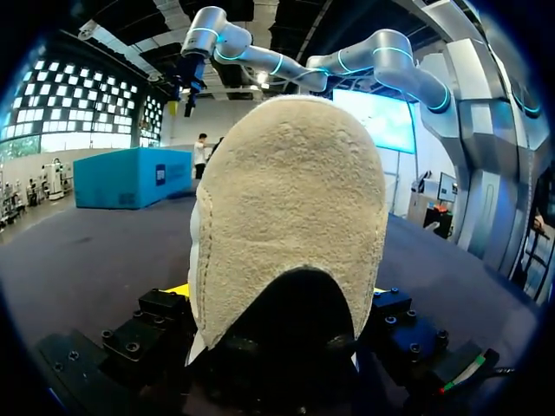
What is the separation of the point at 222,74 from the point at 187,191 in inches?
230.58

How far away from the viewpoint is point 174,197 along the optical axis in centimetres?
46.5

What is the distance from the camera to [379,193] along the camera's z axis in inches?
2.08

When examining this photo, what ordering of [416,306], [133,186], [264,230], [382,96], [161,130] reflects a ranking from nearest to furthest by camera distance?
[264,230]
[416,306]
[133,186]
[382,96]
[161,130]

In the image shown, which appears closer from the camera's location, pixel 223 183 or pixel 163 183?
pixel 223 183

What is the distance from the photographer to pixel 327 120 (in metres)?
0.048

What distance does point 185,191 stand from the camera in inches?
22.04

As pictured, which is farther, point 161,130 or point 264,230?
point 161,130

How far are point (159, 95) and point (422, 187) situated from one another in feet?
27.013

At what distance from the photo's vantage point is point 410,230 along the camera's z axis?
31.3 centimetres

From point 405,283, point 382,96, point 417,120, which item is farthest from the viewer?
point 417,120

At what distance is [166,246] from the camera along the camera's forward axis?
0.196m

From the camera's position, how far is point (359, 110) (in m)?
1.658

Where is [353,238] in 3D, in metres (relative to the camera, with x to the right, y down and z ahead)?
(0.023, 0.008, 0.051)

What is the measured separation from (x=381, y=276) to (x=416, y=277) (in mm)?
48

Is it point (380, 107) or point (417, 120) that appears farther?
point (417, 120)

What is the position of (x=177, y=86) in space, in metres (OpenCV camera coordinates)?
(-0.253, -0.324, 0.338)

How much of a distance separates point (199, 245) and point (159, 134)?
7.457 meters

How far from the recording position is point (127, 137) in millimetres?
4385

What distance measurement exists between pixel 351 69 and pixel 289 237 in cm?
71.1

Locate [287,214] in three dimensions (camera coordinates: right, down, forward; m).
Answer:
(0.003, 0.001, 0.050)

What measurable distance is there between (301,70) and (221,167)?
0.767m

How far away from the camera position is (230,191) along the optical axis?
0.051 m
